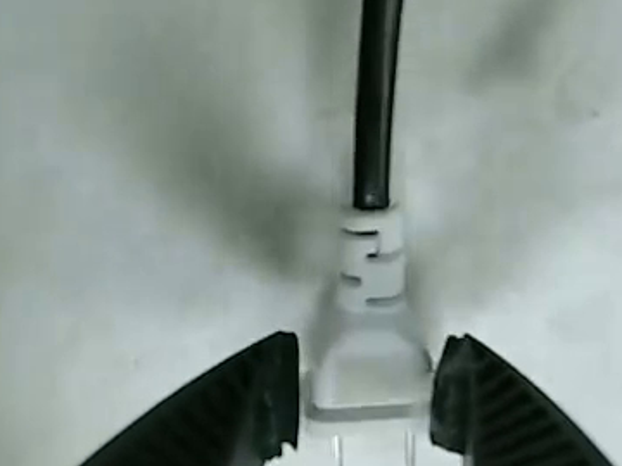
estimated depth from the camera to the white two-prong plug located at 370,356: 12 cm
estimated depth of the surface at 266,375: 12 cm
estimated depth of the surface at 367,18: 11 cm
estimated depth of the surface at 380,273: 12 cm
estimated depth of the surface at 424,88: 12 cm
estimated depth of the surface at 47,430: 15 cm
